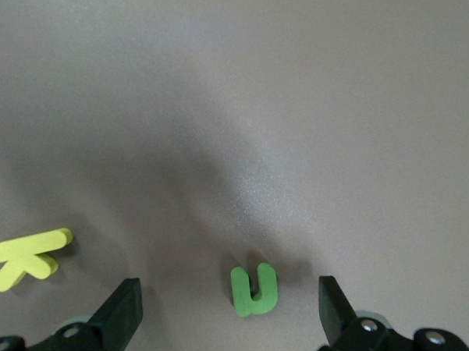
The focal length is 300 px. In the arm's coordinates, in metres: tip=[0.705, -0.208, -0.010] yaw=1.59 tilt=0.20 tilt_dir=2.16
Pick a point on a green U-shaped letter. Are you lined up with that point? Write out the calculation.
Green U-shaped letter: pixel (255, 306)
Going straight down, the gripper lands at: (230, 283)
Error right in the image ≈ 0.012 m
Error up in the image ≈ -0.007 m
Image right, in the arm's axes = (cos(yaw), sin(yaw)) = (cos(1.59), sin(1.59)) = (-0.019, 1.000)
Image up, in the arm's axes = (-sin(yaw), cos(yaw)) = (-1.000, -0.019)
Move = error right × image right + error up × image up = 0.012 × (-0.019, 1.000) + (-0.007) × (-1.000, -0.019) = (0.007, 0.012) m
New position = tip + move = (0.705, -0.208) + (0.007, 0.012) = (0.712, -0.196) m
Distance to move = √(0.007² + 0.012²) = 0.014 m
Lined up (within 0.02 m)? 0.014 < 0.02, so yes
